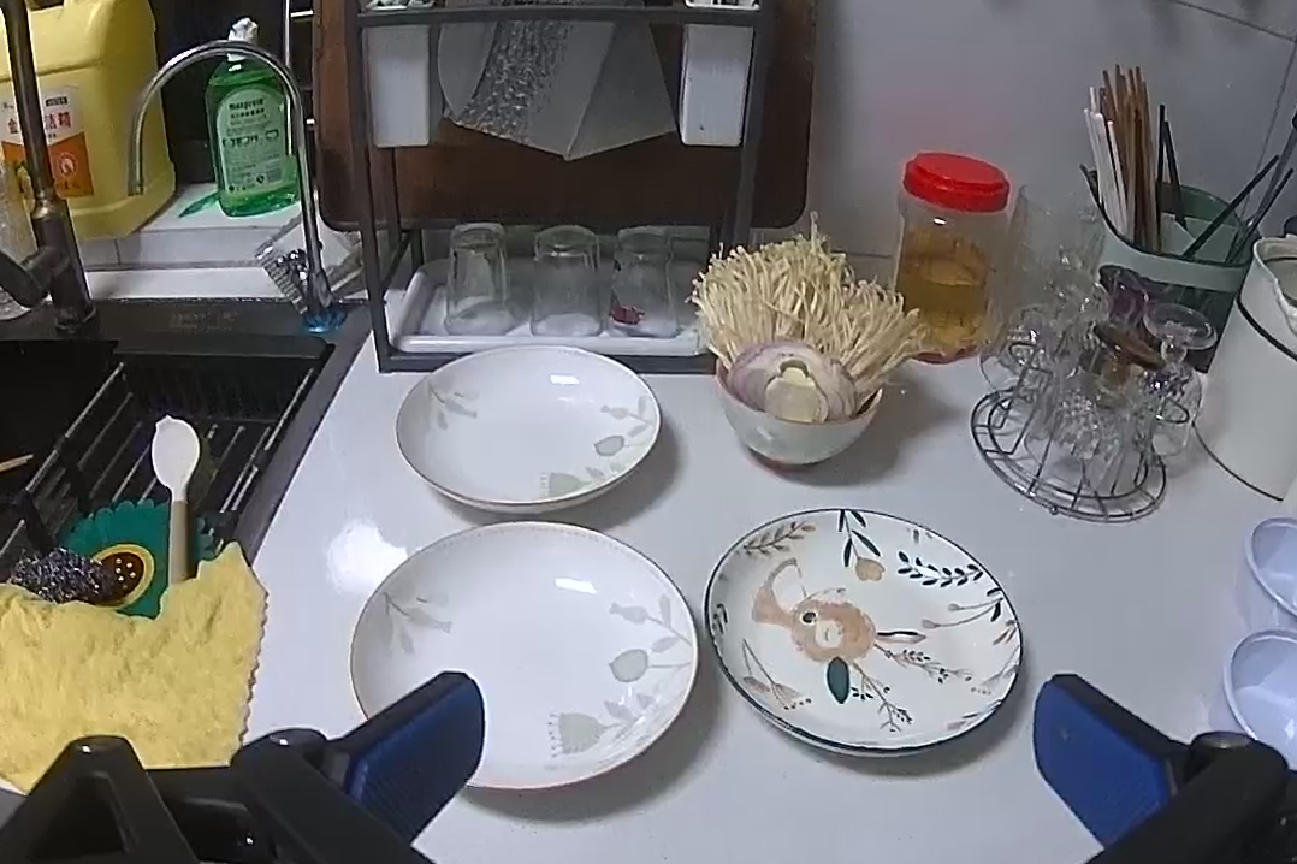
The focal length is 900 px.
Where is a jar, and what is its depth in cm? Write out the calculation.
Position in the image: (952, 252)
Edge pixels: (895, 254), (1011, 262)
Apparent size = sqrt((1011 - 895)^2 + (262 - 254)^2) = 116 px
Physical size ≈ 10.3 cm
Distance = focal length * physical size / apparent size = 900 * 10.3 / 116 = 79.9 cm
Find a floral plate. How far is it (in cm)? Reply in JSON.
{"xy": [864, 629], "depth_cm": 53.4}
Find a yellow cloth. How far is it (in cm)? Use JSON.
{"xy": [88, 669], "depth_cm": 41.6}
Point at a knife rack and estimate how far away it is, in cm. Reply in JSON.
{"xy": [558, 15], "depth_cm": 53.7}
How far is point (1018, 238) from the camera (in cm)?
76.6
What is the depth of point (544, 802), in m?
0.427
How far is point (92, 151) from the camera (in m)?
0.677
